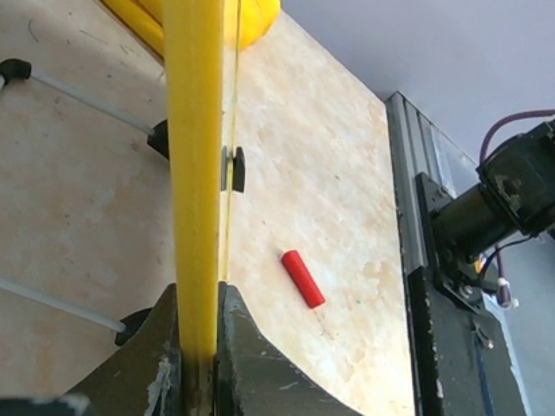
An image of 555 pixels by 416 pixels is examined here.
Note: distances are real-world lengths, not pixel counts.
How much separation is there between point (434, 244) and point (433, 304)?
0.090 m

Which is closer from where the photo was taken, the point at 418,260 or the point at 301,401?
the point at 301,401

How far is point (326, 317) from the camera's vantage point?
41.2cm

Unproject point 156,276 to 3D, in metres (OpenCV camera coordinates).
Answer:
(-0.067, 0.038, 0.313)

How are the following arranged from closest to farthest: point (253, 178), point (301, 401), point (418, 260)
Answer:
point (301, 401) → point (253, 178) → point (418, 260)

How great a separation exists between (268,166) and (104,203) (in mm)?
191

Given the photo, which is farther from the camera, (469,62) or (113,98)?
(469,62)

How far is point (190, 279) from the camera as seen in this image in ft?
0.294

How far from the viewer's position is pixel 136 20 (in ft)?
1.480

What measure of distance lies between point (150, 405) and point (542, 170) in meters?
0.552

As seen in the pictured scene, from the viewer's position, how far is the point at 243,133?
0.485 metres

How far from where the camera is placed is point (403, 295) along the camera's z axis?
0.517 meters

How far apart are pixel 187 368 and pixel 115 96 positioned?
0.313 m

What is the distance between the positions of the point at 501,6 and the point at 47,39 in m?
0.650

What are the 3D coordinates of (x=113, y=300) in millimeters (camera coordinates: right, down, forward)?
(-82, 47, 282)

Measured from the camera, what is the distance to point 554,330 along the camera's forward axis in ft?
2.414

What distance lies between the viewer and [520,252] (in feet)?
2.754

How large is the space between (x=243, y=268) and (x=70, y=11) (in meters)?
0.225

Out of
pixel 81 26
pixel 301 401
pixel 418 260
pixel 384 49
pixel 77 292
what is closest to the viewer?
pixel 301 401

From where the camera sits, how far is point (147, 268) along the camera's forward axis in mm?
312

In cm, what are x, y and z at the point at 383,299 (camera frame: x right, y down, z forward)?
(8.4, 7.5, 48.6)

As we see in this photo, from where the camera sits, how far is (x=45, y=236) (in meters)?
0.273
